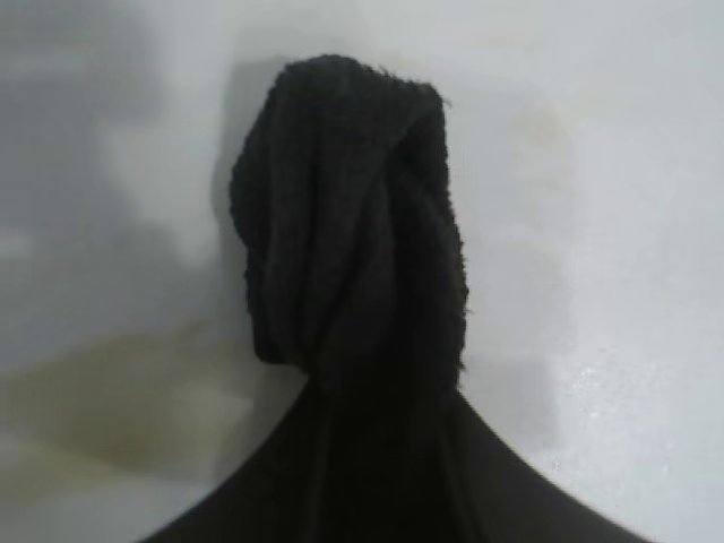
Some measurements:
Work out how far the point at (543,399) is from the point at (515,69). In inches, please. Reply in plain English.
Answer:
Best guess: 3.0in.
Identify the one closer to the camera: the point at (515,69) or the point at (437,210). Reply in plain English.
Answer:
The point at (437,210), it seems.
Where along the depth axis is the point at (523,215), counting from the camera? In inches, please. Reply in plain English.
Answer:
Estimated at 5.2in.
